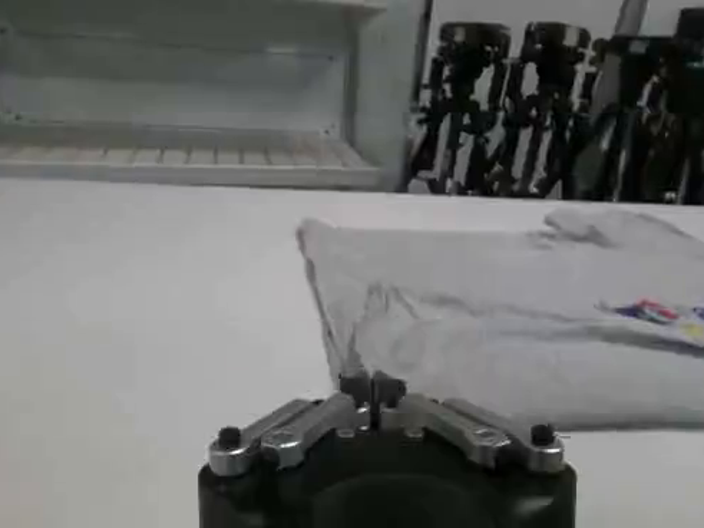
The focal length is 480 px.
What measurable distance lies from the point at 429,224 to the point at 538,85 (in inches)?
36.18

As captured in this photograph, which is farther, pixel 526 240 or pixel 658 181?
pixel 658 181

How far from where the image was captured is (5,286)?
0.40 m

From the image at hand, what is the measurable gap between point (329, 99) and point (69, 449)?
125.4 centimetres

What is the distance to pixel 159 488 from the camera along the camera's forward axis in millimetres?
237

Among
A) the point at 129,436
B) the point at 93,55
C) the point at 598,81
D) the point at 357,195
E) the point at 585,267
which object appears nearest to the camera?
the point at 129,436

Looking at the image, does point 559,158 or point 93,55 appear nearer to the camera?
point 93,55

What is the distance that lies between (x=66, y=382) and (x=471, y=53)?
1138mm

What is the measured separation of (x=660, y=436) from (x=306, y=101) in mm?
1244

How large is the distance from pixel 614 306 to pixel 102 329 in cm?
44.3

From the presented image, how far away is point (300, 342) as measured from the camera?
1.220 feet

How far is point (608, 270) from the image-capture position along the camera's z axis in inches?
20.27

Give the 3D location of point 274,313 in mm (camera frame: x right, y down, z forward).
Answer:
(-67, 43, 406)

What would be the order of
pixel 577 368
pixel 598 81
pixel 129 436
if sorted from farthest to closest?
pixel 598 81 → pixel 577 368 → pixel 129 436

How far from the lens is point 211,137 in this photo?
1244 mm

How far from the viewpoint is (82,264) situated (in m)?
0.44

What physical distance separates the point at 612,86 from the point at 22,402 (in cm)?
160.0

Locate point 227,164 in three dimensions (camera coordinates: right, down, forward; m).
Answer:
(-0.277, -0.221, 1.048)

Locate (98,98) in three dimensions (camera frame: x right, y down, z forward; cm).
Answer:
(-66.3, -43.2, 122.0)

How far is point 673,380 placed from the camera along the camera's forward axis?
1.112 ft

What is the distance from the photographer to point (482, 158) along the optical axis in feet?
3.76

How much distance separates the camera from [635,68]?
52.15 inches

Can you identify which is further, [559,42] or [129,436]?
[559,42]
